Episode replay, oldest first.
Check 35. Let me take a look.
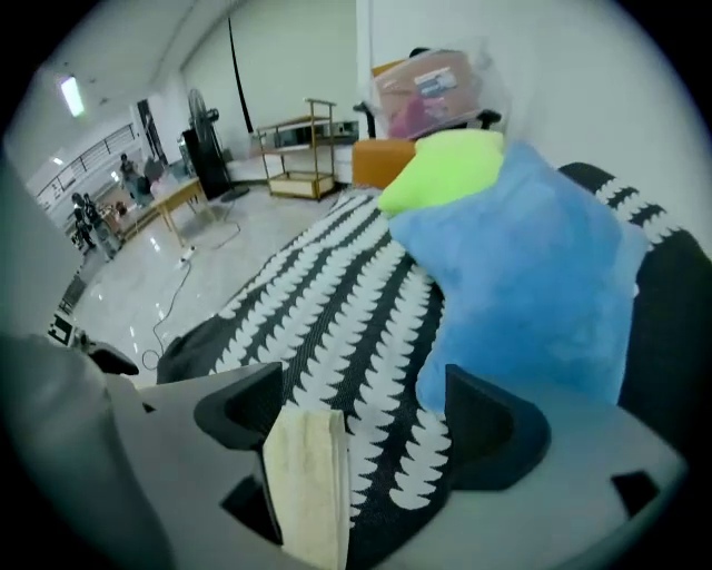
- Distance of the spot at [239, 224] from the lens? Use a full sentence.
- The estimated depth of the spot at [239, 224] from the camera is 119.2 cm.
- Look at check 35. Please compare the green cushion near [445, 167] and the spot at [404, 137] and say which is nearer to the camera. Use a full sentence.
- Comparing the green cushion near [445, 167] with the spot at [404, 137], the nearer to the camera is the green cushion near [445, 167].
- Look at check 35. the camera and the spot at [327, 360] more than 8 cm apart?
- Yes
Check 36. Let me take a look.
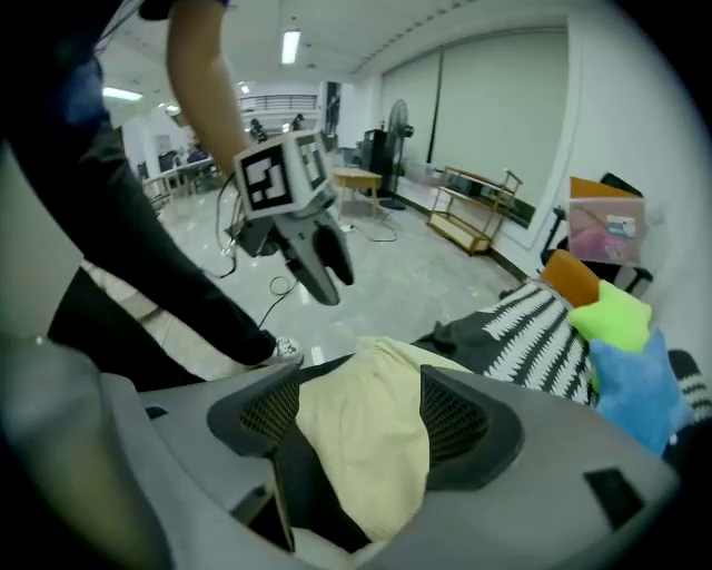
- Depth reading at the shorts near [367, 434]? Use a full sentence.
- Seen from the camera, the shorts near [367, 434] lies at a depth of 15.1 cm.
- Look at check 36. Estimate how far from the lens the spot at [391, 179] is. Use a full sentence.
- The camera is separated from the spot at [391, 179] by 240.4 cm.
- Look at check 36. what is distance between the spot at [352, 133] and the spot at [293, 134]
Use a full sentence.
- The real-world distance between the spot at [352, 133] and the spot at [293, 134] is approximately 420.2 cm.
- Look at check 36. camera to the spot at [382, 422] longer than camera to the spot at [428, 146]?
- No
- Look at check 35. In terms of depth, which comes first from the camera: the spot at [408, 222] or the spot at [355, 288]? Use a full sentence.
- Between the spot at [408, 222] and the spot at [355, 288], the lens is nearest to the spot at [408, 222].
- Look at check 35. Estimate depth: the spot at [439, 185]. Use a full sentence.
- Along the camera's viewing axis, the spot at [439, 185] is 22.3 cm out.
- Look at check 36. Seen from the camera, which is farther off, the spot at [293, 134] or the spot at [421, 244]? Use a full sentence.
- Of the pair the spot at [293, 134] and the spot at [421, 244], the one farther out is the spot at [421, 244].
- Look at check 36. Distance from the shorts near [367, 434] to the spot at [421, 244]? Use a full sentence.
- A straight line from the spot at [421, 244] to the shorts near [367, 434] would be 145.4 cm long.
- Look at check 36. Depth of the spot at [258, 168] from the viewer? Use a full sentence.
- Seen from the camera, the spot at [258, 168] lies at a depth of 11.5 cm.
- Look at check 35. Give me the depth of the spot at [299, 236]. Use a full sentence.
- In camera coordinates, the spot at [299, 236] has a depth of 34.9 cm.
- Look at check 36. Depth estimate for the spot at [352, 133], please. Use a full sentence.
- The range from the camera to the spot at [352, 133] is 287.1 cm.
